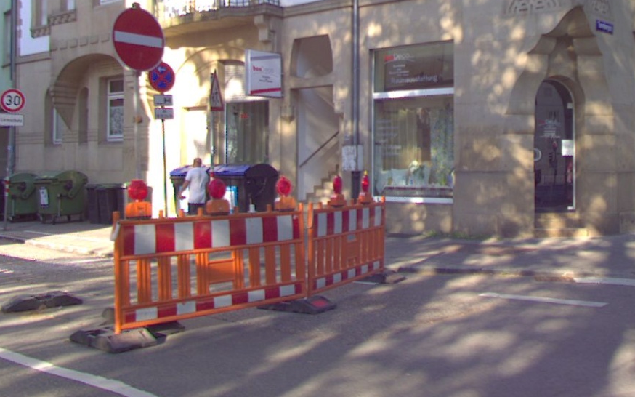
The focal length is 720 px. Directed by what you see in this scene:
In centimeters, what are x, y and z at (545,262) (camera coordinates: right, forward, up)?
(359, 1117, -98)

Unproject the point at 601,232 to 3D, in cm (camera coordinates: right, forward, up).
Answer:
(534, 1327, -62)

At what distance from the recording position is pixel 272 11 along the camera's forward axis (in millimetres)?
16881

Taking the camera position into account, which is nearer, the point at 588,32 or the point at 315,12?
the point at 588,32

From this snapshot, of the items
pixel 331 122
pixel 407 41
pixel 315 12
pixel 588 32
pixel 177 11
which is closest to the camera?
pixel 588 32

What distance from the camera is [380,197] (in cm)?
1552

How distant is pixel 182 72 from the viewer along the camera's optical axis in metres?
19.0

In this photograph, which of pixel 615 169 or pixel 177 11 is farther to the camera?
pixel 177 11

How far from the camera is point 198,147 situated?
19.4m

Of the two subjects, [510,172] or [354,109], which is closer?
[510,172]

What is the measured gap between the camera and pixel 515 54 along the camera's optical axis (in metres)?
13.0

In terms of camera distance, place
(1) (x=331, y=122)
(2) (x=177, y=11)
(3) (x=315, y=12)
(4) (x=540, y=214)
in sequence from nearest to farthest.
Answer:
1. (4) (x=540, y=214)
2. (3) (x=315, y=12)
3. (1) (x=331, y=122)
4. (2) (x=177, y=11)

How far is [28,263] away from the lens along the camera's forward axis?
1526cm

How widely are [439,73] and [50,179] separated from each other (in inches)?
526

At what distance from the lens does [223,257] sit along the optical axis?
714 cm

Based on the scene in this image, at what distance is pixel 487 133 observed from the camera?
13.5 metres

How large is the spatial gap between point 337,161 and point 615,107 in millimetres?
7059

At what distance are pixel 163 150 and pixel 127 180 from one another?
1683 mm

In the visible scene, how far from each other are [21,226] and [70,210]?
233 cm

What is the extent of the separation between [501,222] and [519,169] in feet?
3.34

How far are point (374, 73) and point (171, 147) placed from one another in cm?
666

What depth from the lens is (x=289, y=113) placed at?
16.6 m

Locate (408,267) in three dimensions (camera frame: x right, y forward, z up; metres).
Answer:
(1.44, 11.38, -1.05)
